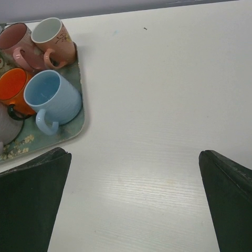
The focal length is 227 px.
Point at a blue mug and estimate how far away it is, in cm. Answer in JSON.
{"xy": [54, 97], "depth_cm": 45.5}
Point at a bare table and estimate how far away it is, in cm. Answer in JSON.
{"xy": [135, 155], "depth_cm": 45.0}
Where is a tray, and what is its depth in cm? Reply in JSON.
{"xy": [74, 124], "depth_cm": 51.7}
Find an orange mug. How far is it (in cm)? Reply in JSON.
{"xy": [13, 88], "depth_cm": 50.7}
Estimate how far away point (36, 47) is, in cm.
54.8
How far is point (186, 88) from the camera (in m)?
0.480
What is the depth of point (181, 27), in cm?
55.4
